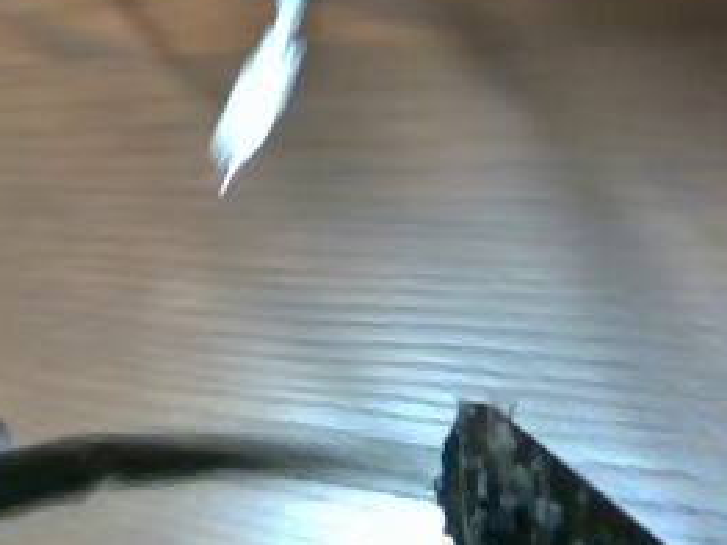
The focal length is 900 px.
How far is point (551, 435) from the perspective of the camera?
0.591ft

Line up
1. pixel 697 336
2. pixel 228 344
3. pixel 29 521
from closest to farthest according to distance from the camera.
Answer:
pixel 697 336 < pixel 228 344 < pixel 29 521

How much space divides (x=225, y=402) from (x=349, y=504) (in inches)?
1.33

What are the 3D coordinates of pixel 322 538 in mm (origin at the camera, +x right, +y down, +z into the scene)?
(-10, 56, 198)

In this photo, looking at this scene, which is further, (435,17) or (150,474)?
(150,474)

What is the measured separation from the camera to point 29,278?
211 mm

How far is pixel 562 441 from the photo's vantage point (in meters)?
0.180

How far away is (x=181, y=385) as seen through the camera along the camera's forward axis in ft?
0.665

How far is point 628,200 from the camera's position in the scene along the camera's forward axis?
169 millimetres

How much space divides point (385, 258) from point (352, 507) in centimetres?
5.3

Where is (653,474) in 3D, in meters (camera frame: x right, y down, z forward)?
(0.050, 0.035, 0.176)

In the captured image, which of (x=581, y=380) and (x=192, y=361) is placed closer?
(x=581, y=380)

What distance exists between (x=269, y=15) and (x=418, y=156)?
0.140 ft

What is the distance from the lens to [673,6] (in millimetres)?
162

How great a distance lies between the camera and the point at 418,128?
178mm

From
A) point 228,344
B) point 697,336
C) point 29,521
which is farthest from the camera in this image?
point 29,521

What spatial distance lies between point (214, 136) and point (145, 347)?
5.2 centimetres

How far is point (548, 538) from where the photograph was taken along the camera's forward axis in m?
0.090

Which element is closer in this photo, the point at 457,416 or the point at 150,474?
the point at 457,416

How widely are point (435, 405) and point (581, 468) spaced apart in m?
0.028

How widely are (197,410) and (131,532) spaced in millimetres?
37

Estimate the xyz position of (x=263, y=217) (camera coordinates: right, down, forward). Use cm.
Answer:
(-2.1, -1.2, 19.0)

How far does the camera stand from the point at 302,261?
0.621 ft
